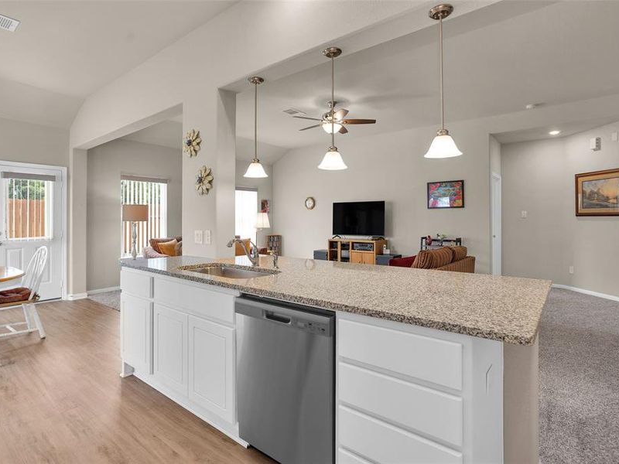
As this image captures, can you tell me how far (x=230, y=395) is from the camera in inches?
72.0

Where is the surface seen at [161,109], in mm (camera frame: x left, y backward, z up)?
(1494, -3557, 1235)

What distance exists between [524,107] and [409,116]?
1551mm

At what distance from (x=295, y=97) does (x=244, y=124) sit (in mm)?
1646

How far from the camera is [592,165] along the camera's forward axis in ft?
17.9

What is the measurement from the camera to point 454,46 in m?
3.26

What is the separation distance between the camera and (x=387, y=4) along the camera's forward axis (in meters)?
1.94

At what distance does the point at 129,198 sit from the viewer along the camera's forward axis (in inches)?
240

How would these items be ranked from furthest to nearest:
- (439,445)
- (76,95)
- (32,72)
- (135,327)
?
1. (76,95)
2. (32,72)
3. (135,327)
4. (439,445)

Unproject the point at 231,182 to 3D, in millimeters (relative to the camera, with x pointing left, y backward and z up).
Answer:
(678, -3076, 434)

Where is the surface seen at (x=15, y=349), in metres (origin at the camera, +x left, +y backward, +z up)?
(2.71, -3.25, -1.08)

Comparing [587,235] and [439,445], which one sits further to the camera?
[587,235]

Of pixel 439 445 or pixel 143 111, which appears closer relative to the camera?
pixel 439 445

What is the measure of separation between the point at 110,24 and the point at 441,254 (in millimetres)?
3722

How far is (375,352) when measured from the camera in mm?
1253

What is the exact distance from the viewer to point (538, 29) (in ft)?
9.82

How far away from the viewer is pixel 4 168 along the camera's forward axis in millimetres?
4801

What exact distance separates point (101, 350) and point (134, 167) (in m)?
3.76

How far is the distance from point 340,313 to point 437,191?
5069 mm

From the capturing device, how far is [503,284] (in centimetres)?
173

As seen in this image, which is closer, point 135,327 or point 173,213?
point 135,327

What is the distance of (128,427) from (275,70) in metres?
2.54

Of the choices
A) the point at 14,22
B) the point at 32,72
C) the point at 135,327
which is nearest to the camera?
the point at 135,327
